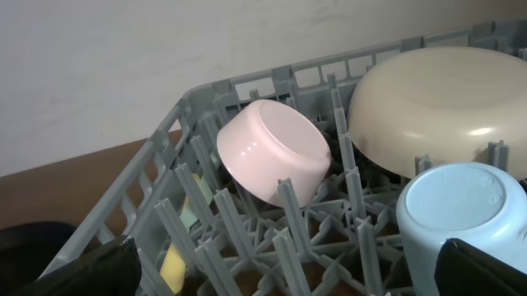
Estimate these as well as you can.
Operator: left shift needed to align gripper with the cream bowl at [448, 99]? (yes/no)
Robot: no
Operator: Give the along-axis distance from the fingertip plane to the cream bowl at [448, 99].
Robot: 19.5 cm
